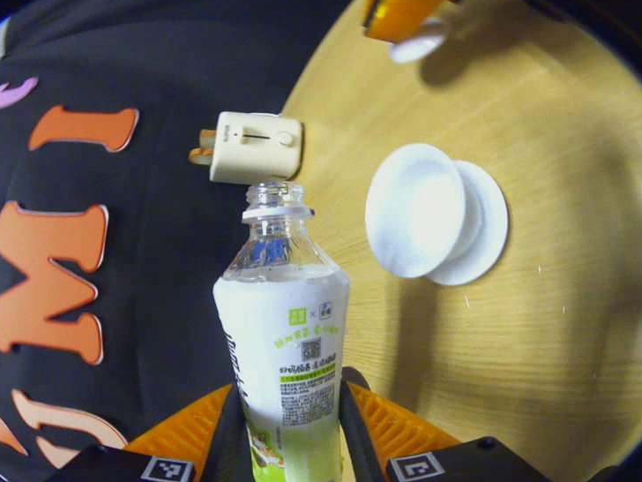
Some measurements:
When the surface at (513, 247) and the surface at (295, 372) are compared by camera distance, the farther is the surface at (513, 247).
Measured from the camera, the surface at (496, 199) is 17 centimeters away.
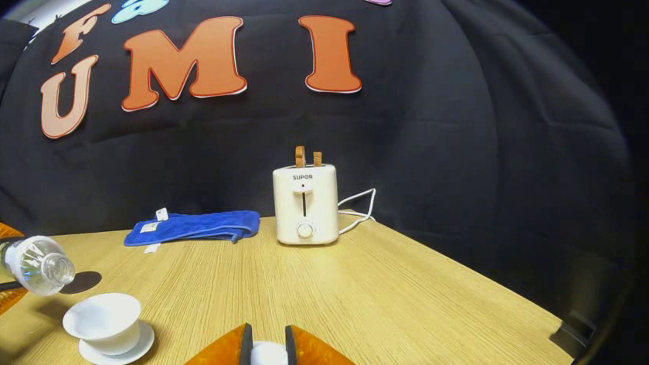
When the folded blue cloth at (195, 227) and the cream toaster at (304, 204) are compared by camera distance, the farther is the folded blue cloth.
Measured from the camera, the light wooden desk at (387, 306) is 25 centimeters away.
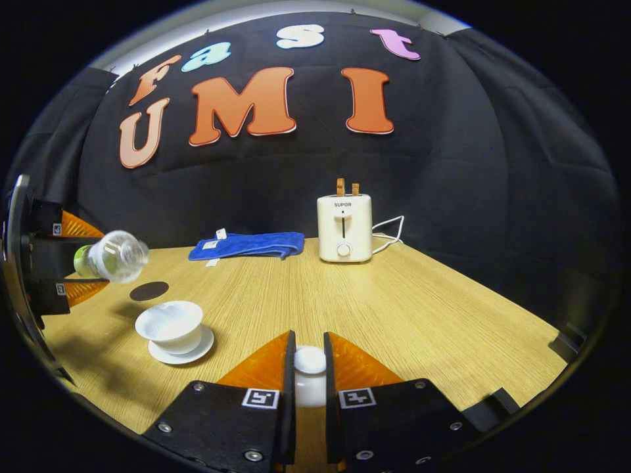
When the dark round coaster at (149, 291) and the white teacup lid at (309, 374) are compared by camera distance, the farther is the dark round coaster.
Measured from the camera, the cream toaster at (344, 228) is 47 centimeters away.
